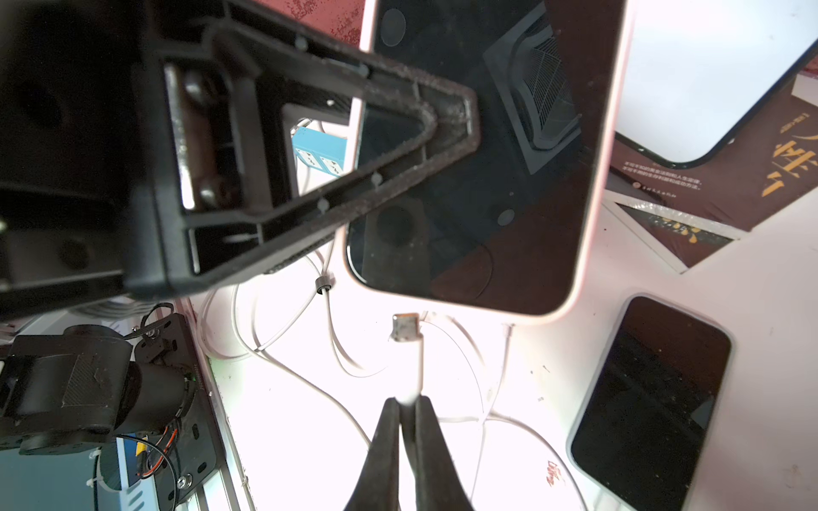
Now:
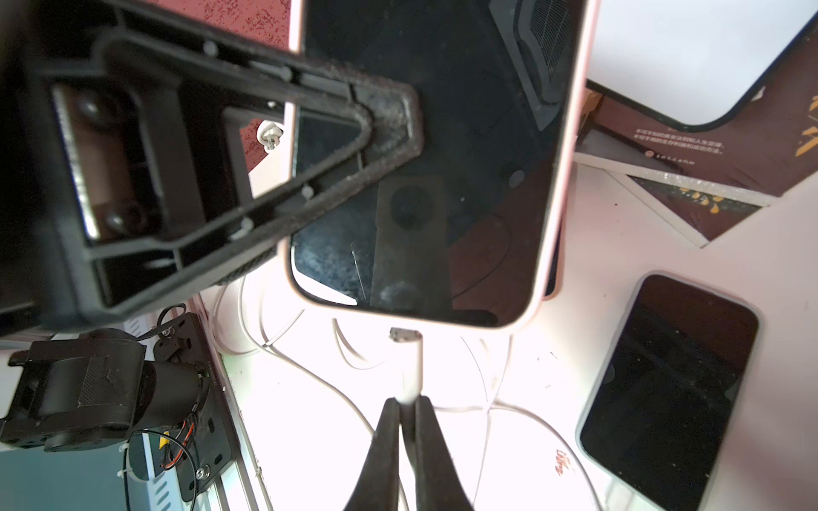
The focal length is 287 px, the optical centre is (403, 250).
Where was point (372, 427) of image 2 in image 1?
[367, 433]
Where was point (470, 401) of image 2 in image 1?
[467, 412]
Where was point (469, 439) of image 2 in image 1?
[464, 449]
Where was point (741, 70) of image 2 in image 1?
[719, 118]
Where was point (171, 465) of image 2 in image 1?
[149, 474]
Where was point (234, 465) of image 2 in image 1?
[218, 474]
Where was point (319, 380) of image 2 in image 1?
[313, 387]
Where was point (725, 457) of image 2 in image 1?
[701, 469]
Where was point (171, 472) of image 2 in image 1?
[149, 481]
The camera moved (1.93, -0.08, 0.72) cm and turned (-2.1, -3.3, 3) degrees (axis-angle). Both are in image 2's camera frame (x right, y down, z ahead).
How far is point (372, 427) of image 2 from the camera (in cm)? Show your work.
Match in image 1: (367, 433)
Lens distortion: small, but non-square pixels can throw off triangulation
Estimated depth: about 27.3 cm
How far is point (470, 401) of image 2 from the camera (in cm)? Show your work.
Match in image 1: (467, 412)
Lens distortion: small, but non-square pixels can throw off triangulation
Estimated depth: about 25.4 cm
